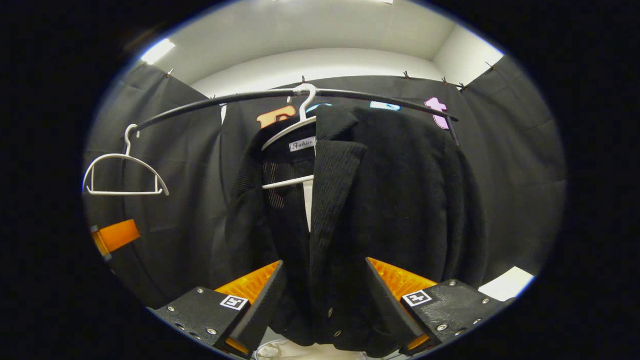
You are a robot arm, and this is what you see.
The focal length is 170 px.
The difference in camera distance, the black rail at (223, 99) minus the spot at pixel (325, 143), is 75 millimeters.
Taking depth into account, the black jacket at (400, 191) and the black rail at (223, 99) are 323 millimeters apart.
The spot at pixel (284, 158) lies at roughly 265 millimeters from the camera.
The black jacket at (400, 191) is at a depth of 145 millimeters.
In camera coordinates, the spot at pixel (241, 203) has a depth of 233 millimeters.
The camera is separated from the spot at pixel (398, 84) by 876 millimeters.
